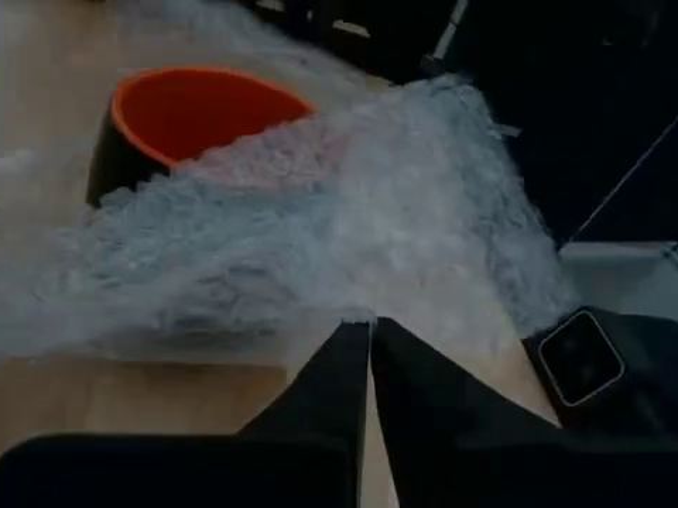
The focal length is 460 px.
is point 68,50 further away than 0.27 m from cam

yes

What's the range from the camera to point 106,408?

roughly 0.191 m

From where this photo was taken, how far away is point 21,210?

roughly 0.246 m

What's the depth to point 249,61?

roughly 0.488 m

